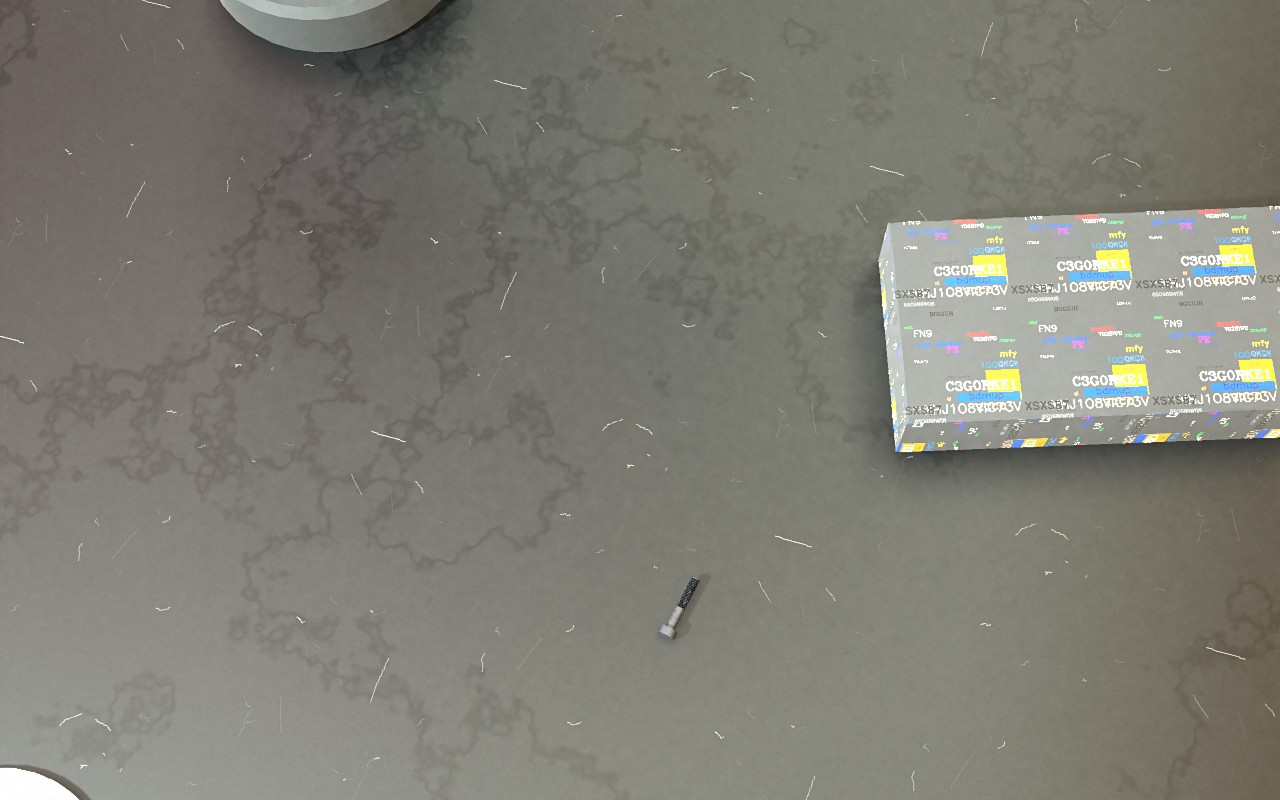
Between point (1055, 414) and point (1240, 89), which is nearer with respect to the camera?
point (1055, 414)

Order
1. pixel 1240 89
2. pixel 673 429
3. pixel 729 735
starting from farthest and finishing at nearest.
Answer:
pixel 1240 89 → pixel 673 429 → pixel 729 735

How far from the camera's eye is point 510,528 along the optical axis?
667 millimetres

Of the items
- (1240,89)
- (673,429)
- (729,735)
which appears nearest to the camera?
(729,735)

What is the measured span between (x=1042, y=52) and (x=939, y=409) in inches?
8.03

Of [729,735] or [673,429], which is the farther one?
[673,429]

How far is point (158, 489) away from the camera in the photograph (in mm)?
678

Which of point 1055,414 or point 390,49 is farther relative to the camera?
point 390,49

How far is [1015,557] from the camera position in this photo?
656 mm

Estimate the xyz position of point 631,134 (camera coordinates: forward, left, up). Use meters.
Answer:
(0.729, 0.004, 0.122)

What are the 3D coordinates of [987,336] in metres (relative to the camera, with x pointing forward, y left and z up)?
(0.648, -0.142, 0.026)

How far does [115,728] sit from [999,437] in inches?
15.05

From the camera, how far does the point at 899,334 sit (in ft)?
2.132

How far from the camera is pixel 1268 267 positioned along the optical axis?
65.4 cm

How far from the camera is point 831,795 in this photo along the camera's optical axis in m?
0.626

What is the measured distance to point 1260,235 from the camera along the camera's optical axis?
2.163 feet

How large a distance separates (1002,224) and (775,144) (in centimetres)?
11.7

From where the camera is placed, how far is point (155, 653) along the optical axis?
2.146 feet

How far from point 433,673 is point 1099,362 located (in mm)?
300

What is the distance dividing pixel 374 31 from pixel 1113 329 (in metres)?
0.359

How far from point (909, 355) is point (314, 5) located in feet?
1.023

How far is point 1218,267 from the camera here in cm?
65.5

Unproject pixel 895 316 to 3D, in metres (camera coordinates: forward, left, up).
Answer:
(0.657, -0.106, 0.035)
